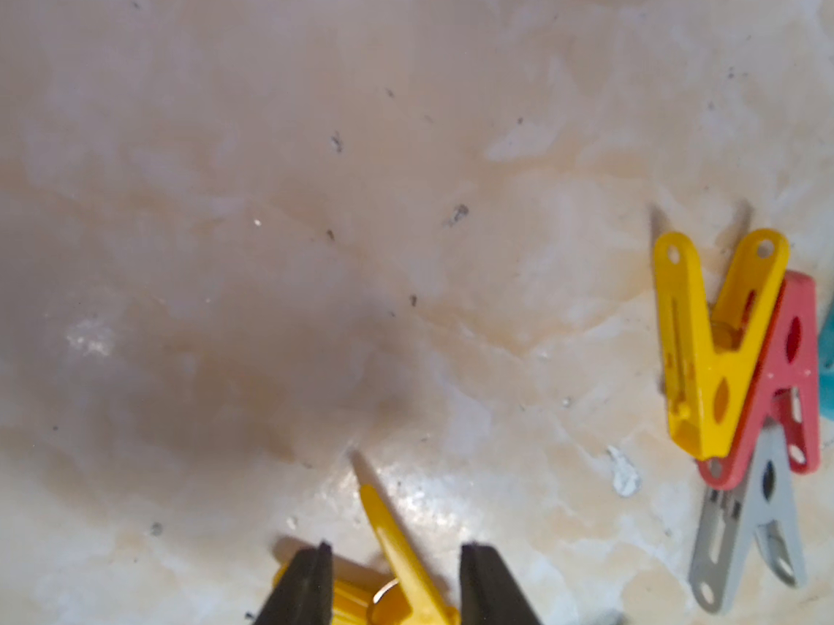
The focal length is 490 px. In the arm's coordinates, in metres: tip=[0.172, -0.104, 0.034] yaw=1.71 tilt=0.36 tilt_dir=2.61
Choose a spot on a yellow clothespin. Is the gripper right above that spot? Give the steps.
Yellow clothespin: at (401, 610)
Where the gripper would land: (366, 494)
Gap right in the image: about 0.008 m
Gap up in the image: about -0.028 m
Image right, in the arm's axes = (cos(yaw), sin(yaw)) = (cos(1.71), sin(1.71)) = (-0.139, 0.990)
Image up, in the arm's axes = (-sin(yaw), cos(yaw)) = (-0.990, -0.139)
Move = gap right * image right + gap up * image up = 0.008 * (-0.139, 0.990) + (-0.028) * (-0.990, -0.139) = (0.027, 0.012) m
Goal = tip + move = (0.172, -0.104) + (0.027, 0.012) = (0.199, -0.092) m
Distance to move = sqrt(0.027^2 + 0.012^2) = 0.030 m
Lined up (within 0.02 m)? 0.030 >= 0.02, so no
